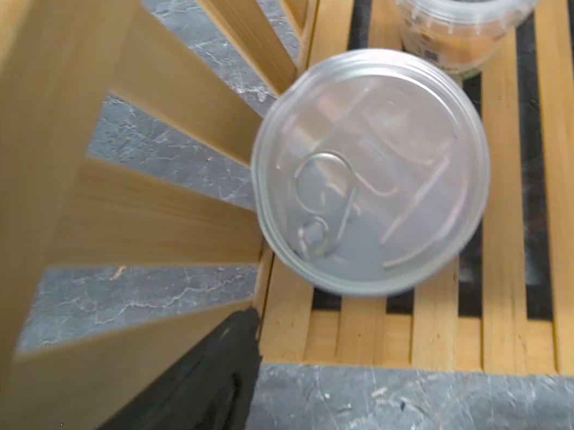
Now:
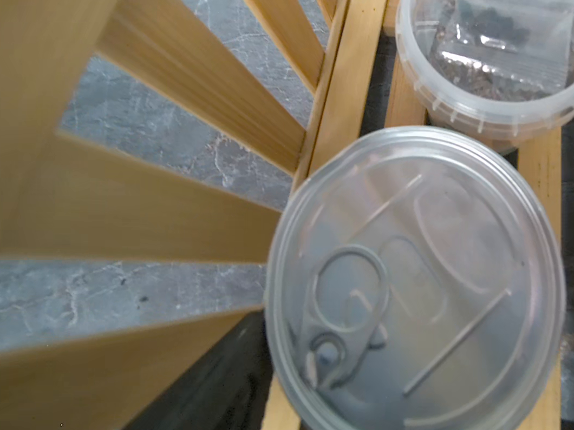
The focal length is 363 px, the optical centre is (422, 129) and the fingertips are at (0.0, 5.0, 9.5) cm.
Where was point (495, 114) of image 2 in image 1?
[462, 14]
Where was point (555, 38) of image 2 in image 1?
out of view
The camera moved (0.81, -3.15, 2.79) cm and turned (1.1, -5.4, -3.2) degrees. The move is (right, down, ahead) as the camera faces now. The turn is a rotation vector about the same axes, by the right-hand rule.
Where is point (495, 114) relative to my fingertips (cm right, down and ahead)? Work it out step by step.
Match in image 1: (462, 14)
Lens distortion: small, but non-square pixels can throw off triangulation
Estimated depth ≈ 10.4 cm
Right of the camera = (x - centre x) × depth / focal length = (495 - 422) × 10.4 / 363 = 2.1 cm
Down from the camera = (y - centre y) × depth / focal length = (114 - 129) × 10.4 / 363 = -0.4 cm
Offset = (right, down, depth) - fingertips = (2.1, -0.4, 10.4) - (0.0, 5.0, 9.5) = (2.1, -5.4, 0.9) cm
Would closing now pinch that exact spot? no
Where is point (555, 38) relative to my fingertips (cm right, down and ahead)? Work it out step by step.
Match in image 1: out of view, so can't triangulate
Estimated depth ≈ 11.3 cm
Right of the camera = (x - centre x) × depth / focal length = (555 - 422) × 11.3 / 363 = 4.1 cm
Down from the camera = (y - centre y) × depth / focal length = (38 - 129) × 11.3 / 363 = -2.8 cm
Offset = (right, down, depth) - fingertips = (4.1, -2.8, 11.3) - (0.0, 5.0, 9.5) = (4.1, -7.8, 1.8) cm
Would closing now pinch that exact spot? no
